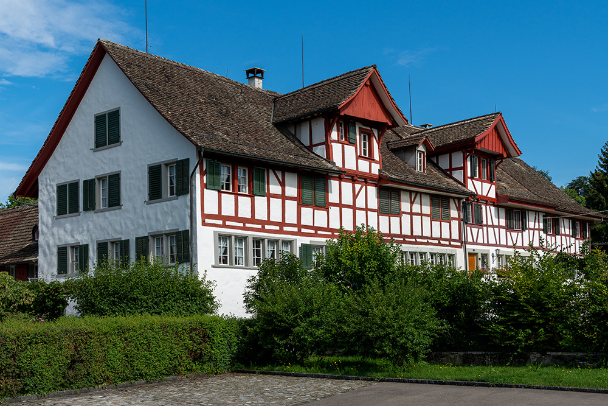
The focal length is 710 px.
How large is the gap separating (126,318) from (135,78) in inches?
454

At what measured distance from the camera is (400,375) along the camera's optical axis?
1606cm

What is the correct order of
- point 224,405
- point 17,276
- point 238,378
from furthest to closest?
point 17,276 > point 238,378 > point 224,405

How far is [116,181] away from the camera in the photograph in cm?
2619

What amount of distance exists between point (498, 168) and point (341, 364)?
27963mm

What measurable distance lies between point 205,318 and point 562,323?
8.84 metres

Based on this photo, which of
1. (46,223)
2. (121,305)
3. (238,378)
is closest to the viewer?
(238,378)

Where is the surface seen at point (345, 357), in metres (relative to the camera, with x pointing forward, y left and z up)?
(19.61, -1.14, -4.29)

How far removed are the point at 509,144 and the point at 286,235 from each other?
16.9 meters

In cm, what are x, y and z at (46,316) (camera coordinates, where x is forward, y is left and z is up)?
(2392, 872, -383)

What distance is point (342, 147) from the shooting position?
28.7 metres

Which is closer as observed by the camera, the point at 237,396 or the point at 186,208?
the point at 237,396

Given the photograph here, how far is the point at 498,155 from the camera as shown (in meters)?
37.3

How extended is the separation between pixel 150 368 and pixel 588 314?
33.5ft

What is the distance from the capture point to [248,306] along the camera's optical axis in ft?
65.9

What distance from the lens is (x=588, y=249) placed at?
2016 cm

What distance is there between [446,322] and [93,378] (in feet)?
29.4

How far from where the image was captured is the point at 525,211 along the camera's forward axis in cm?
3984

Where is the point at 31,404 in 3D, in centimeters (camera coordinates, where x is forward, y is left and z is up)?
(1327, 512, -378)

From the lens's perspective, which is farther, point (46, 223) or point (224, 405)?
point (46, 223)

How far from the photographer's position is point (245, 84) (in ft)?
105

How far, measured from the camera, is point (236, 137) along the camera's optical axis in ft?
82.9

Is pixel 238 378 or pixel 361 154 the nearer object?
pixel 238 378
